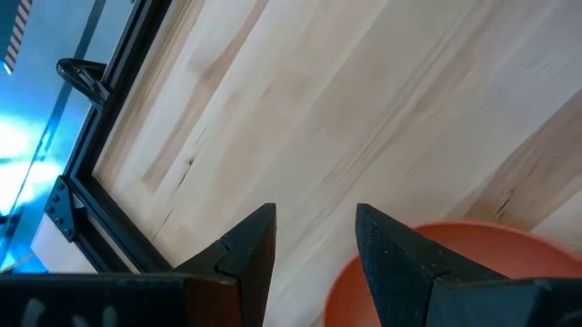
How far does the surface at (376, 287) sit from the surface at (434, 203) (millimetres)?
159 millimetres

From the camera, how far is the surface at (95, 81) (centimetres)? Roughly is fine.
32 centimetres

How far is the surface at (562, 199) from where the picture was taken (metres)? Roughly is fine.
0.19 metres

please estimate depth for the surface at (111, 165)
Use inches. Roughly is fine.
14 inches

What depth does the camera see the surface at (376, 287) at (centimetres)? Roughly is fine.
9 centimetres

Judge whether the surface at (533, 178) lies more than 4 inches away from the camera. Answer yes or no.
yes

